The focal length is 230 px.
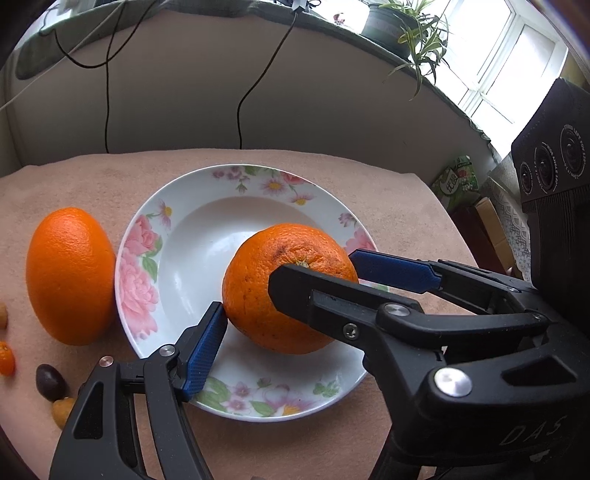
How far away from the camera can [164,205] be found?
135 mm

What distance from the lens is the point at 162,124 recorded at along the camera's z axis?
0.947 ft

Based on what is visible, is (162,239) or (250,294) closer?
(250,294)

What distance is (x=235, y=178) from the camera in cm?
17.3

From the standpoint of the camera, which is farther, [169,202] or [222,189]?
[222,189]

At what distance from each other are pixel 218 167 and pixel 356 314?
5.98 inches

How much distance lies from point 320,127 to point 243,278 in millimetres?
394

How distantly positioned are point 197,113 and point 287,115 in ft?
0.519

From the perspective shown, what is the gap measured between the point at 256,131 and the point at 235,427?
410 mm

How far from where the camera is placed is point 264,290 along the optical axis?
96 millimetres

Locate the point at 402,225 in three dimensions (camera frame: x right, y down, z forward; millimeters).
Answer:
(140, -25, 260)

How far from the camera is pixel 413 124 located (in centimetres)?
44.3

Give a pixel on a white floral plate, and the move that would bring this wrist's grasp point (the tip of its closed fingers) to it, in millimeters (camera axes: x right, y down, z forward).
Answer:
(192,229), offset (-69, -46, 19)

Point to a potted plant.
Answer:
[409, 26]

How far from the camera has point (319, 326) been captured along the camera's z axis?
0.068 metres

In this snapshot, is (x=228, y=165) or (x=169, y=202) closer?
(x=169, y=202)

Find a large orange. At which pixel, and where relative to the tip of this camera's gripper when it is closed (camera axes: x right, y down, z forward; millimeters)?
[257, 288], offset (-14, -16, -34)

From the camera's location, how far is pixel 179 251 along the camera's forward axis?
0.139 meters

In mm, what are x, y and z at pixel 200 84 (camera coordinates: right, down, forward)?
(-137, -243, 259)

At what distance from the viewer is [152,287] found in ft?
0.364
